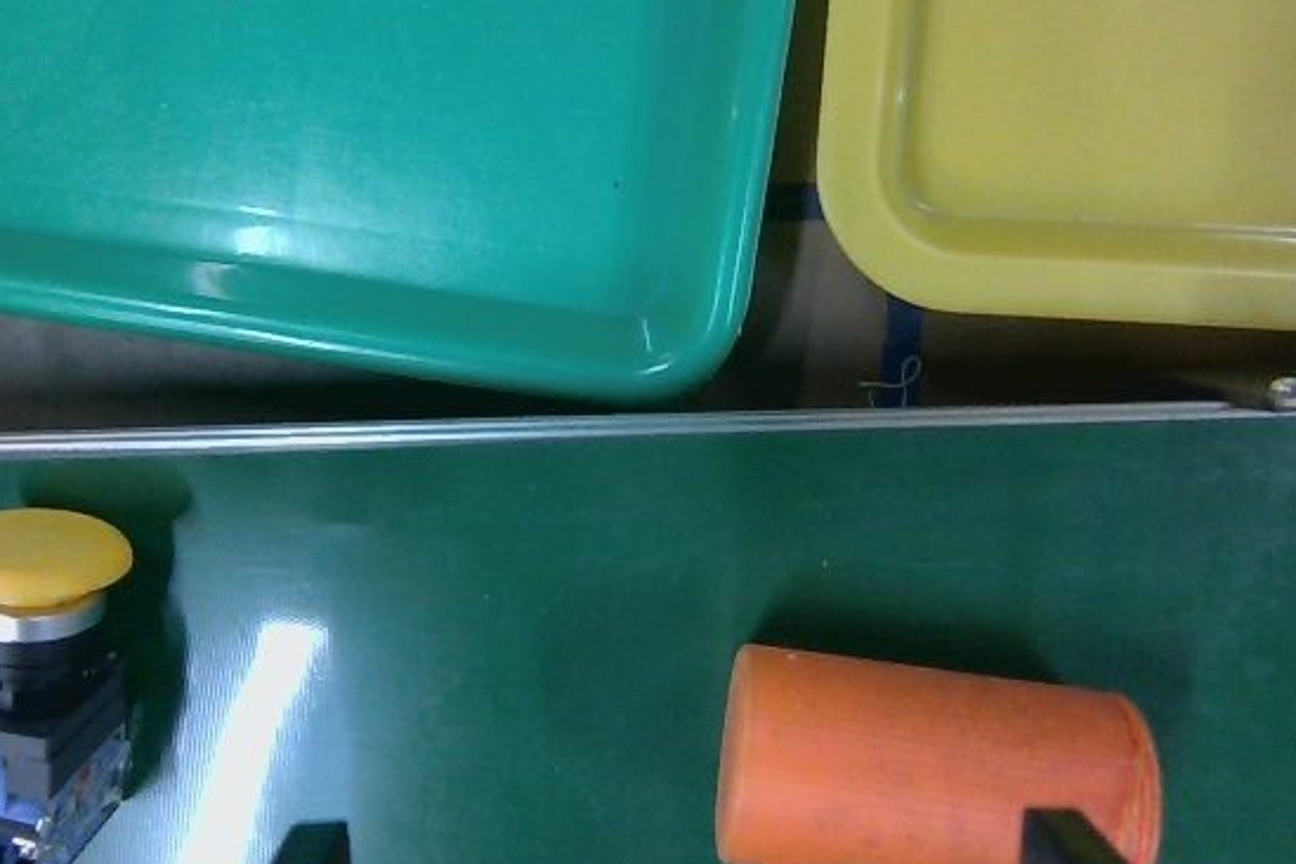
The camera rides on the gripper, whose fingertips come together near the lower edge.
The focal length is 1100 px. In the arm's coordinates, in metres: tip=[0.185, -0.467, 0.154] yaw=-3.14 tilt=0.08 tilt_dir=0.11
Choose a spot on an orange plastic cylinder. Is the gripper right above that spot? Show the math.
Orange plastic cylinder: pixel (867, 773)
Going straight down, the gripper lands at: (683, 654)
Offset right in the picture ≈ 0.036 m
Offset up in the picture ≈ -0.016 m
Picture right, in the arm's axes = (cos(yaw), sin(yaw)) = (cos(-3.14), sin(-3.14)) = (-1.000, -0.002)
Picture up, in the arm's axes = (-sin(yaw), cos(yaw)) = (0.002, -1.000)
Move = offset right * picture right + offset up * picture up = 0.036 * (-1.000, -0.002) + (-0.016) * (0.002, -1.000) = (-0.036, 0.016) m
Goal = tip + move = (0.185, -0.467) + (-0.036, 0.016) = (0.149, -0.451) m
Distance to move = sqrt((-0.036)^2 + 0.016^2) = 0.039 m
Lined up (within 0.02 m)? 0.039 >= 0.02, so no
